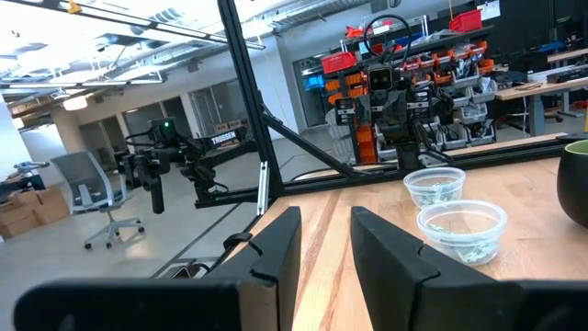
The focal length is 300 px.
distance, fingertips to the dark green mug	42.3cm
